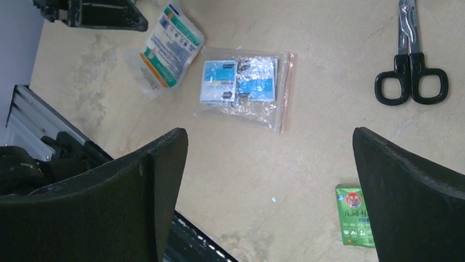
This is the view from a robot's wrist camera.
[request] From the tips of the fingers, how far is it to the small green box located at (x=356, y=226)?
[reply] 7.4 in
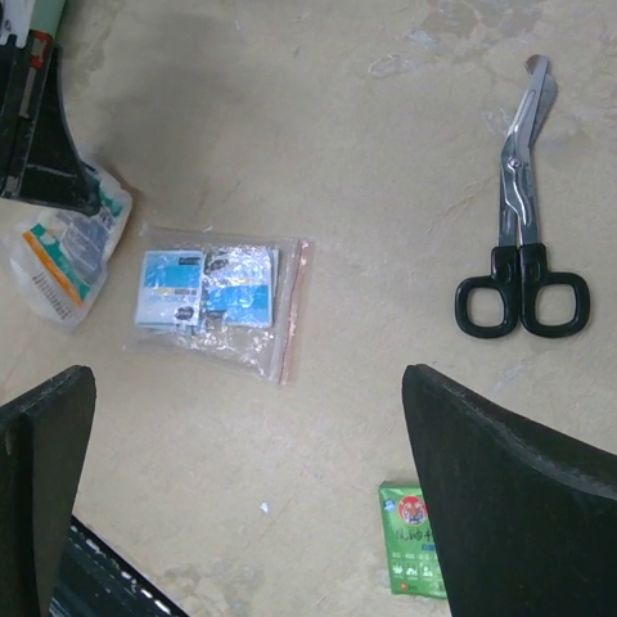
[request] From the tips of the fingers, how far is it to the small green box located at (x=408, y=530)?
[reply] 7.4 in
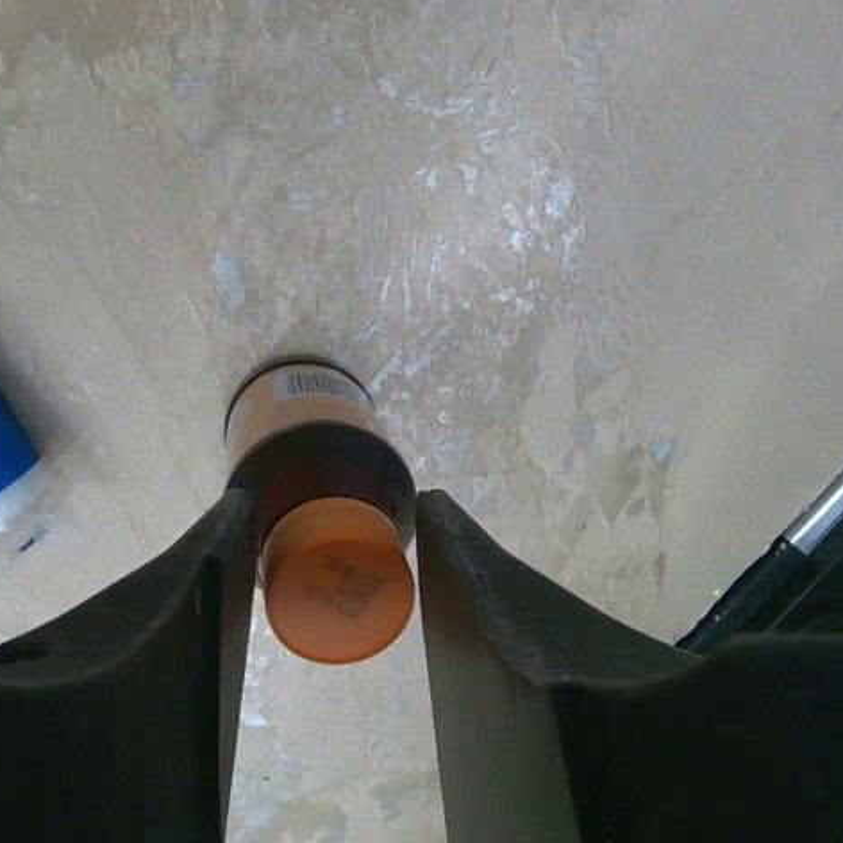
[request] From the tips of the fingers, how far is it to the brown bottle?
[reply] 0.5 in
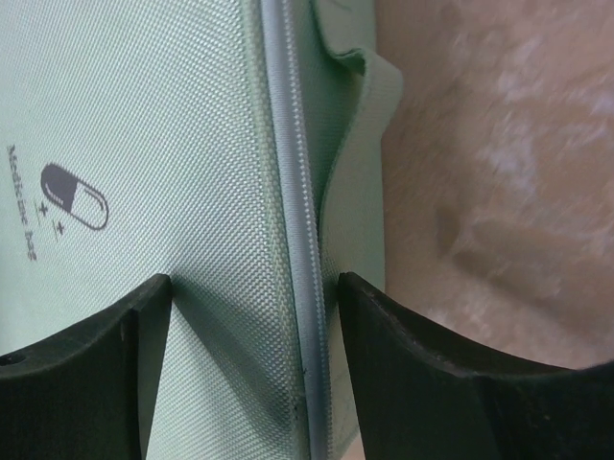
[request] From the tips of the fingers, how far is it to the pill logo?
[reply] 3.2 in
